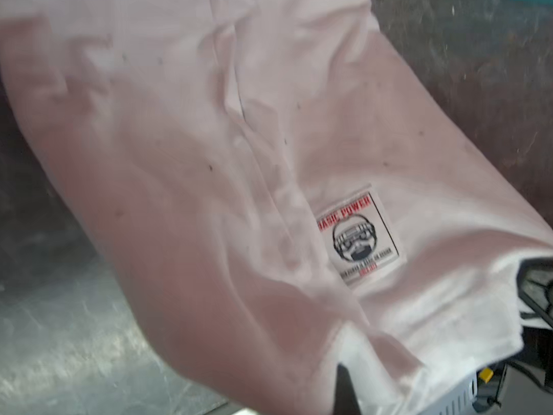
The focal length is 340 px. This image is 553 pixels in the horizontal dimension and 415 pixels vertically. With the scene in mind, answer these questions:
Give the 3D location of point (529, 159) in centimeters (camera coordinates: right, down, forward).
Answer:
(34.8, -6.1, 42.8)

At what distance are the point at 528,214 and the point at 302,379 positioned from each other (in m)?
0.155

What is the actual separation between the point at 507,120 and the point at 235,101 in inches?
14.45

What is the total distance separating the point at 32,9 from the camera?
0.174 m

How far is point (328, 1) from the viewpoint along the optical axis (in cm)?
24.7

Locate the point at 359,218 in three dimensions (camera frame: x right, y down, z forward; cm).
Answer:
(4.7, 0.6, 19.0)

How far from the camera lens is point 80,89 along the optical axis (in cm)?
17.9

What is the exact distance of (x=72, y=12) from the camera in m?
0.181

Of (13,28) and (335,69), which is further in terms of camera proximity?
(335,69)

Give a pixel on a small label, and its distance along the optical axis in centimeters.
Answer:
(359, 239), 18.6 centimeters

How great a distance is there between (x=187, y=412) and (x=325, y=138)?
17.8 centimetres

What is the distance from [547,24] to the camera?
0.437 metres

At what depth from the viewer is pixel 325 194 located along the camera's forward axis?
20.4 cm

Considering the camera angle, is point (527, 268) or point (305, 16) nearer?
point (527, 268)

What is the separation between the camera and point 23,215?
0.180 metres

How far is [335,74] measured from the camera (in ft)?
0.787

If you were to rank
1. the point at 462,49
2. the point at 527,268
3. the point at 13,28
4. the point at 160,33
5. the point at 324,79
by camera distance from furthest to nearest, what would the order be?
the point at 462,49
the point at 324,79
the point at 160,33
the point at 13,28
the point at 527,268

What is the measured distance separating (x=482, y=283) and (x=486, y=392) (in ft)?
1.074
